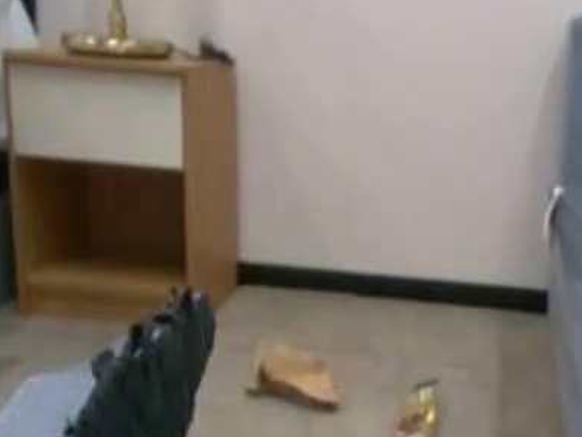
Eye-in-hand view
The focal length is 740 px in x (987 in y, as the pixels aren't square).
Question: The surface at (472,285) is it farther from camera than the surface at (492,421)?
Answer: Yes.

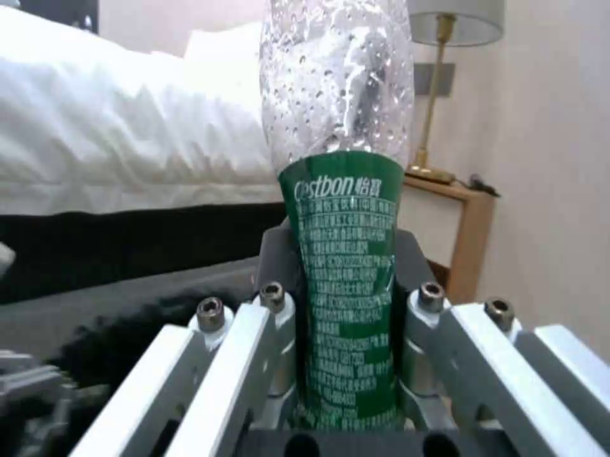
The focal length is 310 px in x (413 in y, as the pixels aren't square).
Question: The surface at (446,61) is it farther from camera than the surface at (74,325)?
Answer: Yes.

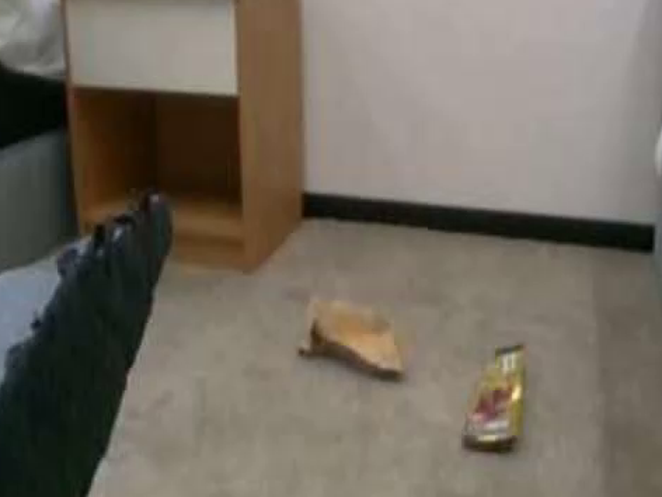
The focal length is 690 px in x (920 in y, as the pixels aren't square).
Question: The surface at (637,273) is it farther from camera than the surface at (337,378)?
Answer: Yes.

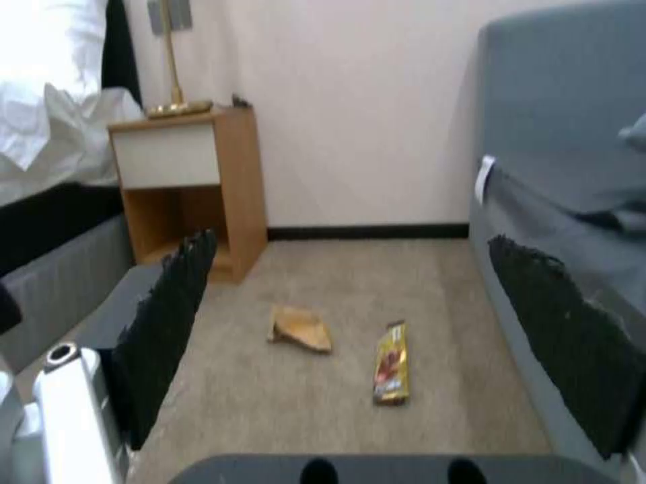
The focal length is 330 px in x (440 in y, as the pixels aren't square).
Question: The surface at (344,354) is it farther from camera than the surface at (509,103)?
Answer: No.

